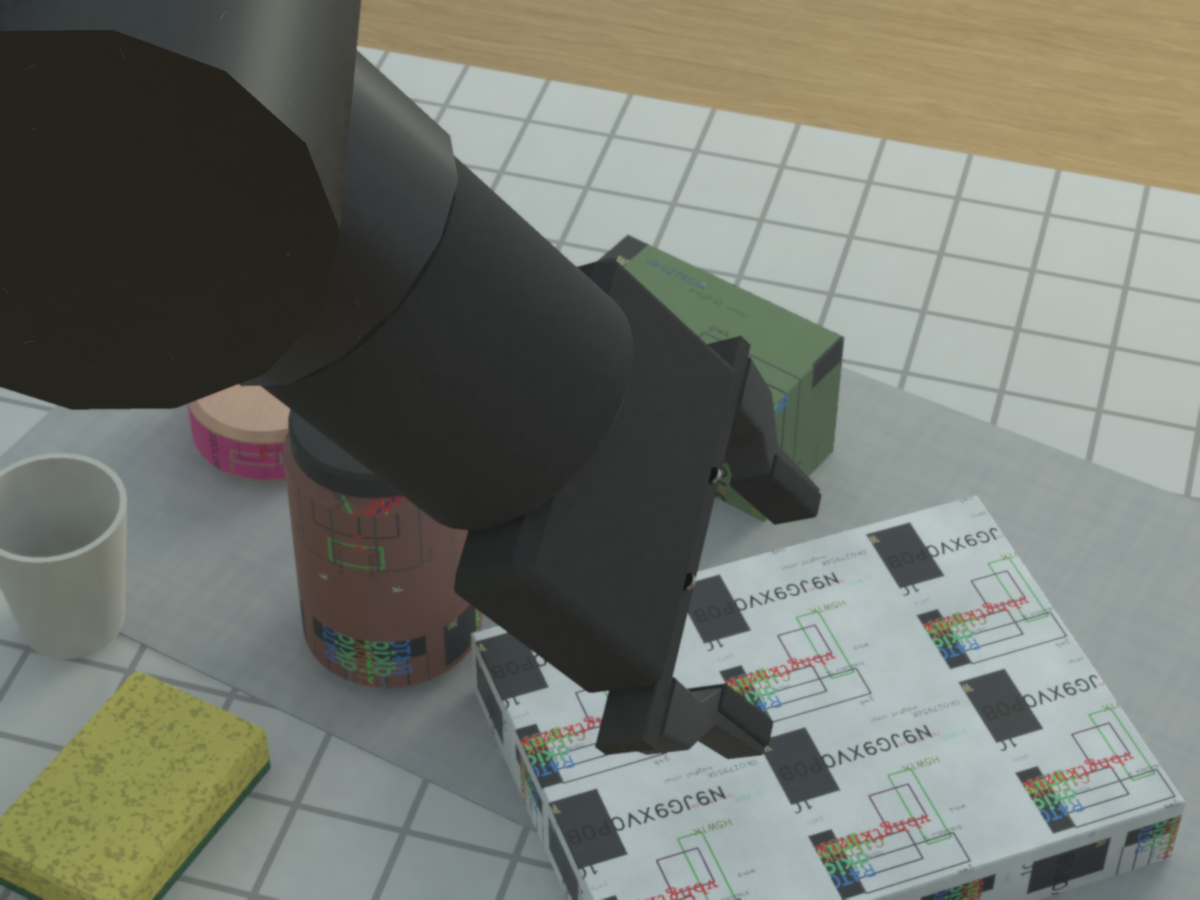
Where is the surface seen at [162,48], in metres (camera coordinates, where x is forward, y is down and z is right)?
(0.501, -0.079, -0.086)

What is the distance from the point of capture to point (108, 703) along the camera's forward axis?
1146mm

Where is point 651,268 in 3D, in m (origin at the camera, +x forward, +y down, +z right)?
(1.283, -0.092, 0.026)

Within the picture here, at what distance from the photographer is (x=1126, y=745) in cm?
111.4

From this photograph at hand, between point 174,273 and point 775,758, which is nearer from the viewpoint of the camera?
point 174,273

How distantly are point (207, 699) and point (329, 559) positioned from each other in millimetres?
107

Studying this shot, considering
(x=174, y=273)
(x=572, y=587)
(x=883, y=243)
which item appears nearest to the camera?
(x=174, y=273)

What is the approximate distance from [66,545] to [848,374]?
41.8 centimetres

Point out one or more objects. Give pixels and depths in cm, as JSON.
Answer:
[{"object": "box", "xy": [871, 740], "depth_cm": 111.5}]

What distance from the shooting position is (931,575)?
1.186m

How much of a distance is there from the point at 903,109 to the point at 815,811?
164.3 cm

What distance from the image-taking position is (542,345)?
0.615 metres

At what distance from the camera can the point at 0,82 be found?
1.660 ft

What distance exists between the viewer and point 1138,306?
4.557 feet

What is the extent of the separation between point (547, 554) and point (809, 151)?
884 mm

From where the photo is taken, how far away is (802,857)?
3.508 feet

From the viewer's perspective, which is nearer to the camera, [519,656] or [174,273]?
[174,273]

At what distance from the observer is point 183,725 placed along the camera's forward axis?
44.77 inches
